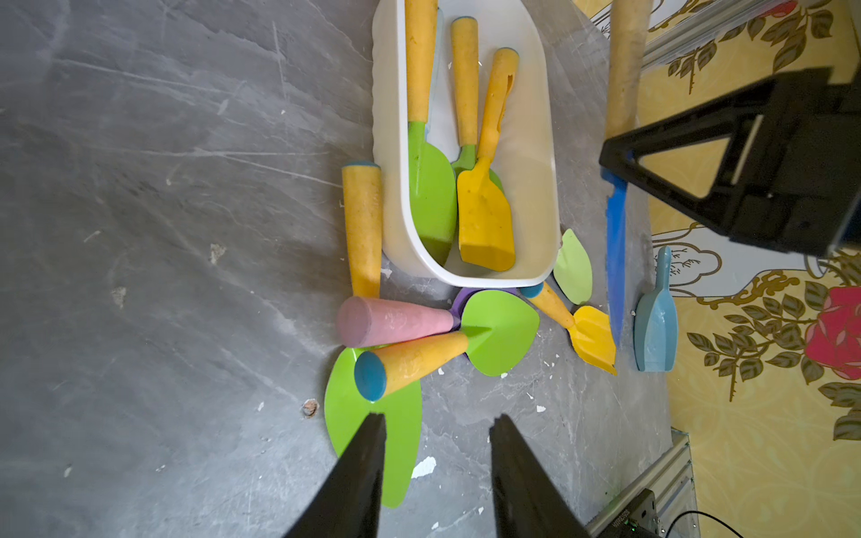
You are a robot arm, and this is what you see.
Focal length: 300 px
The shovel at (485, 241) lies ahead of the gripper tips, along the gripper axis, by 7.5 in.
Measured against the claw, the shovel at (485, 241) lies right.
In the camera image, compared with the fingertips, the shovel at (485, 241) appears higher.
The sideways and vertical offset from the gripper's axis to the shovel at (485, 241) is 2.0 in right and 0.8 in down.
